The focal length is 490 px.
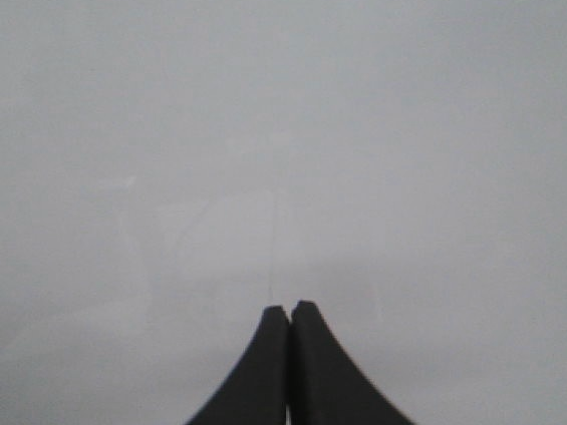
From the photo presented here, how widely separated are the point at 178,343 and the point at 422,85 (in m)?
0.243

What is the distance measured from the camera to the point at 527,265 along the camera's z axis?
1.064ft

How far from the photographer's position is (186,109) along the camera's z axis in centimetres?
29.2

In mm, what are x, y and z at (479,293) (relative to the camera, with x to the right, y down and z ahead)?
(133, 55, 334)

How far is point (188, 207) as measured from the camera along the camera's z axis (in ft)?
1.038

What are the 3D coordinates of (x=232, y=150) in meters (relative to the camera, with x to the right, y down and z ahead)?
(-0.031, -0.038, 0.300)

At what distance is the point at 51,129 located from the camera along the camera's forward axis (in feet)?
0.985

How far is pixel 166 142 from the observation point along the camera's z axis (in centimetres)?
30.0

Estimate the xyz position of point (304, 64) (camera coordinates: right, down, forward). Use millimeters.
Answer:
(12, -85, 280)

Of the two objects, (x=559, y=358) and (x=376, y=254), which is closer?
(x=376, y=254)

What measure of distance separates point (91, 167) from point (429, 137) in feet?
0.679

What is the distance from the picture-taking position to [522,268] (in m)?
0.325

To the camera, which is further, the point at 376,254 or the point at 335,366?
the point at 376,254

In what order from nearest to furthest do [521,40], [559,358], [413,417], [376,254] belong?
[521,40]
[376,254]
[559,358]
[413,417]

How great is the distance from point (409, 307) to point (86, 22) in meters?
0.269

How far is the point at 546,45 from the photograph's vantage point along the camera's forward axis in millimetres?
268

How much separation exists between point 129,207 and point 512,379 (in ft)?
0.984

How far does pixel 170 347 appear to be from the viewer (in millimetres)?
362

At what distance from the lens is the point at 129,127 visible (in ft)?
0.977

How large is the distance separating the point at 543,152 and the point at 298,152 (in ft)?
0.480

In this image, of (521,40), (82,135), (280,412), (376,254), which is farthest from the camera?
(376,254)

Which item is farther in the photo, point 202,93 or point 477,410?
point 477,410

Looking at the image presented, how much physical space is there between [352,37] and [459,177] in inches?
4.20
